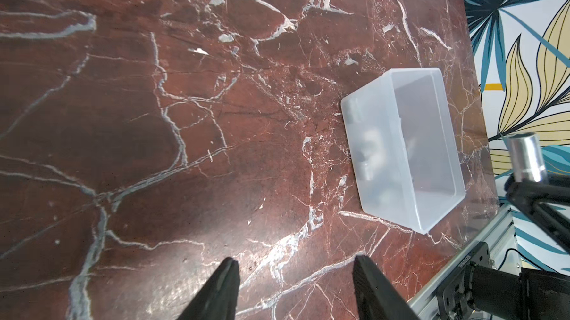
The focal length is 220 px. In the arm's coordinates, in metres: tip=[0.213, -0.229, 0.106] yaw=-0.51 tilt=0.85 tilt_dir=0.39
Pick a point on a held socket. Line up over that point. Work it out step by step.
Held socket: pixel (525, 158)
Where the gripper would land: (227, 227)
Gap right in the picture ≈ 0.170 m
Gap up in the picture ≈ 0.048 m
Picture right, in the arm's axes = (cos(yaw), sin(yaw)) = (cos(-0.51), sin(-0.51)) = (0.873, -0.488)
Picture up, in the arm's axes = (-sin(yaw), cos(yaw)) = (0.488, 0.873)
Move = gap right * picture right + gap up * picture up = 0.170 * (0.873, -0.488) + 0.048 * (0.488, 0.873) = (0.172, -0.041) m
Target = tip + move = (0.213, -0.229) + (0.172, -0.041) = (0.385, -0.270) m
Distance to move = sqrt(0.172^2 + (-0.041)^2) = 0.177 m
Lined up before moving (within 0.02 m)? 0.177 >= 0.02, so no
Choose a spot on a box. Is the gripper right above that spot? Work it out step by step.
Box: pixel (388, 73)
Where the gripper would land: (227, 227)
Gap right in the picture ≈ 0.114 m
Gap up in the picture ≈ 0.122 m
Picture right, in the arm's axes = (cos(yaw), sin(yaw)) = (cos(-0.51), sin(-0.51)) = (0.873, -0.488)
Picture up, in the arm's axes = (-sin(yaw), cos(yaw)) = (0.488, 0.873)
Move = gap right * picture right + gap up * picture up = 0.114 * (0.873, -0.488) + 0.122 * (0.488, 0.873) = (0.159, 0.051) m
Target = tip + move = (0.213, -0.229) + (0.159, 0.051) = (0.372, -0.178) m
Distance to move = sqrt(0.159^2 + 0.051^2) = 0.167 m
Lined up (within 0.02 m)? 0.167 >= 0.02, so no
